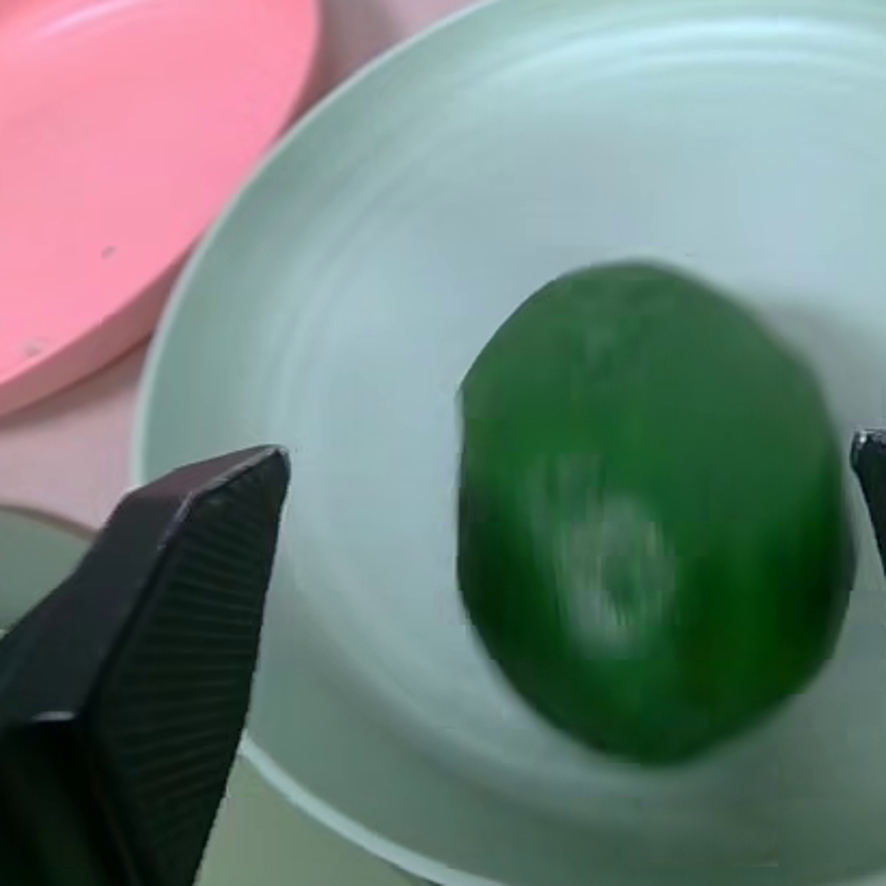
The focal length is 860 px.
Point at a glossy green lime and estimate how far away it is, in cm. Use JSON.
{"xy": [654, 505], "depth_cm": 9.7}
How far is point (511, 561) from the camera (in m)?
0.105
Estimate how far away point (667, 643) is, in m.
0.094
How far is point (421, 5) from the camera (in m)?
0.250
